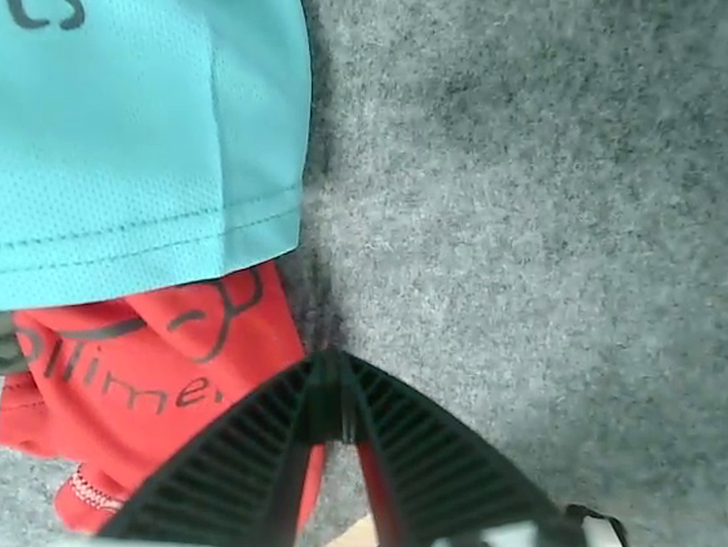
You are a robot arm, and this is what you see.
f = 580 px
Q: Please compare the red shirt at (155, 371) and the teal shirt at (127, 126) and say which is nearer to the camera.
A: the teal shirt
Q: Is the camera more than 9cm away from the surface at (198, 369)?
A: yes
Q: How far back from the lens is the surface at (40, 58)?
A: 12.1cm
